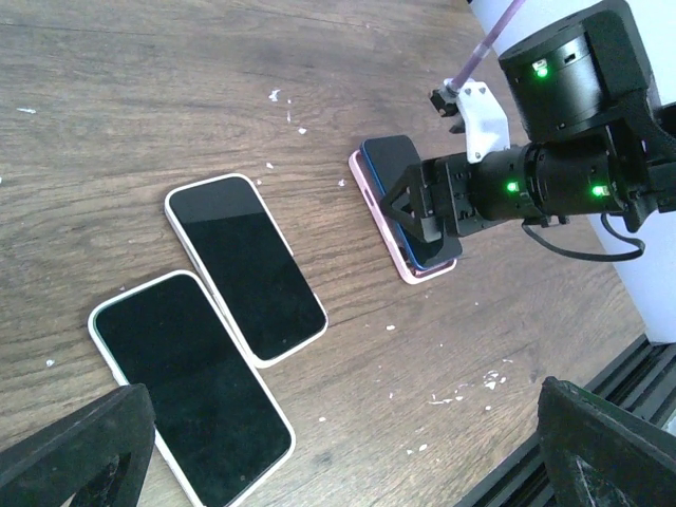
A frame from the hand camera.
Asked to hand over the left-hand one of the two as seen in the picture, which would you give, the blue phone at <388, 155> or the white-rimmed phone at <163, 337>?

the white-rimmed phone

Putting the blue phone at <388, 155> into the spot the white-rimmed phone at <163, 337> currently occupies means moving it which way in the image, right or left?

left

